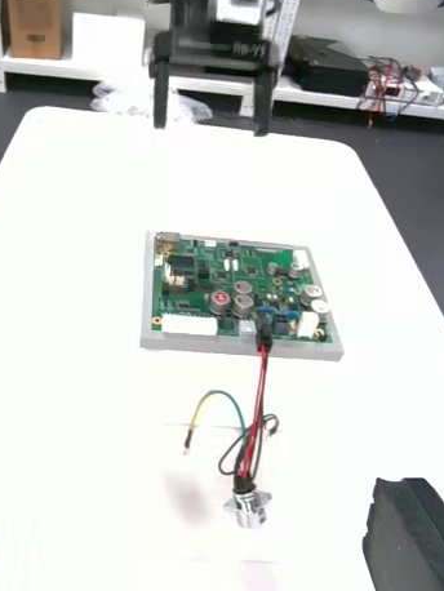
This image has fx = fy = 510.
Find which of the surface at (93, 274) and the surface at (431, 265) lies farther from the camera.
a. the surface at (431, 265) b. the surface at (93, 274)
a

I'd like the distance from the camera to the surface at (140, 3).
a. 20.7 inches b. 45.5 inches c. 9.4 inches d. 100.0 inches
d

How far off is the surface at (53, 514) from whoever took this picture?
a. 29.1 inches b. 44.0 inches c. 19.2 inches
c

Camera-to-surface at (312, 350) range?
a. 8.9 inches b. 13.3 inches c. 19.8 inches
c

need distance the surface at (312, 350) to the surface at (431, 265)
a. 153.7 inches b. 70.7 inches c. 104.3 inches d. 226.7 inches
b

